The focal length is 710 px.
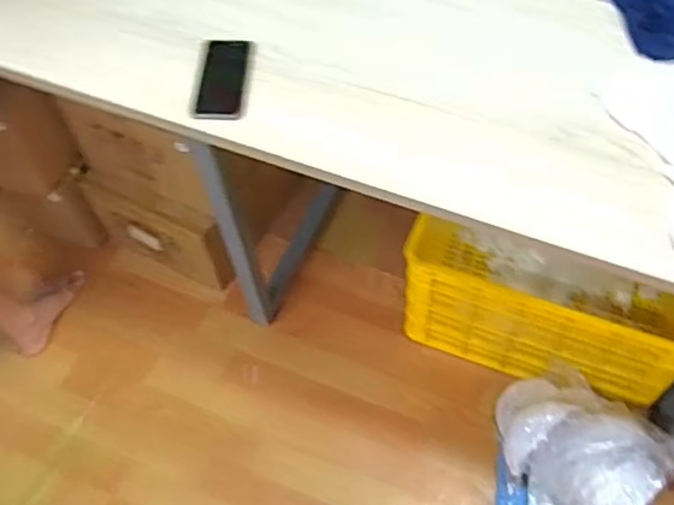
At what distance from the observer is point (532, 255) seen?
5.847 ft

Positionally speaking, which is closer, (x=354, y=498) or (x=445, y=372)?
(x=354, y=498)

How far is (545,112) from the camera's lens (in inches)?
44.84

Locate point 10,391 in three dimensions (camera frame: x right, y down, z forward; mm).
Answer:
(-765, 331, 1735)

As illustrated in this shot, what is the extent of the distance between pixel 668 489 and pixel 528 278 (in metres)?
0.632

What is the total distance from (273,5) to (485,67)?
384 millimetres

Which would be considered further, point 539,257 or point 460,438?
point 539,257

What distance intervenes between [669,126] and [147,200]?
3.739 ft

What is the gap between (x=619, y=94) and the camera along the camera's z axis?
113.2 cm

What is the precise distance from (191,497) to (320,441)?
0.983ft

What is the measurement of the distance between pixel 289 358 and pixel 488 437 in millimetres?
510

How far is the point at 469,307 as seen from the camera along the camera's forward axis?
148.3 cm

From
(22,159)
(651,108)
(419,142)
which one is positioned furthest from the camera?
(22,159)

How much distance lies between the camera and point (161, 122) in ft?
3.779

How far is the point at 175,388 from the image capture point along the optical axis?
1696 millimetres

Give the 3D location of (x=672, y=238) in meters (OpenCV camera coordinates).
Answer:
(0.464, -0.019, 0.958)

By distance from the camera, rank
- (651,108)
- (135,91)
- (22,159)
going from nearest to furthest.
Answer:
(651,108), (135,91), (22,159)

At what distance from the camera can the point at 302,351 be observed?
174.9cm

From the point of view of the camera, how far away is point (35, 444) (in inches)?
64.90

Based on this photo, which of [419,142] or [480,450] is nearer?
[419,142]

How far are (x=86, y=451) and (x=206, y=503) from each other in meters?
0.312

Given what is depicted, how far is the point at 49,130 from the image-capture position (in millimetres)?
1659

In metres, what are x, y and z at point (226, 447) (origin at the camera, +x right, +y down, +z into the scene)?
(-0.244, 0.439, 1.598)
